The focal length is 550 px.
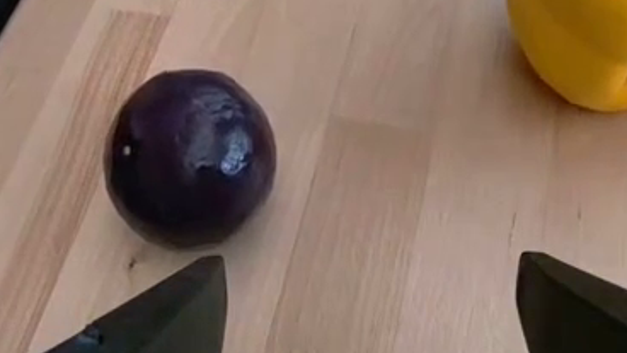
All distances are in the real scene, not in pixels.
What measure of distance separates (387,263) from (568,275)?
0.125m

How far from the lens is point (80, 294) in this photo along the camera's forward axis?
8.85 inches

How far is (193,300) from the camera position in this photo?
0.084m

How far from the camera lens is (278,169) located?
0.238 meters

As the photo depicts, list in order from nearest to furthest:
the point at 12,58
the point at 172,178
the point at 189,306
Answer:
1. the point at 189,306
2. the point at 172,178
3. the point at 12,58

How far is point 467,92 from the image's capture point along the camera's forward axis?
0.796ft

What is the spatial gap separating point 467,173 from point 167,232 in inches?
4.75

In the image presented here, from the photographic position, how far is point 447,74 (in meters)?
0.248

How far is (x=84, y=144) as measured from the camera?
257mm

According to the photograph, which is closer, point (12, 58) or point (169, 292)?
point (169, 292)

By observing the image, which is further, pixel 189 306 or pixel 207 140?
pixel 207 140

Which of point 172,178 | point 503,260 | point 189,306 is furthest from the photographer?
point 503,260

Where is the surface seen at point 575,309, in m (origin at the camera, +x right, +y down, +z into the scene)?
(0.040, 0.020, 0.084)

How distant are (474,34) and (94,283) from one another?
0.199 metres

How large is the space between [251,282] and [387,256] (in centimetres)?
5.5

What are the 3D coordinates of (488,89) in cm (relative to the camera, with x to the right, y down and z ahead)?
(7.6, -3.8, 24.2)

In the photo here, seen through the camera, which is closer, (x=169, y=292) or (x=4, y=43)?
(x=169, y=292)

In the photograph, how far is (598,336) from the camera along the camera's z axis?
7.8cm

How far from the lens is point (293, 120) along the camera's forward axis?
24.8cm

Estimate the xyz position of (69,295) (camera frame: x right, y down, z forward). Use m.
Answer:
(-0.101, 0.049, 0.225)

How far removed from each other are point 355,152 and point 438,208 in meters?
0.043

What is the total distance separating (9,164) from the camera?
25.7 cm

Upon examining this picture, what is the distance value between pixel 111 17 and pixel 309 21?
0.104 metres
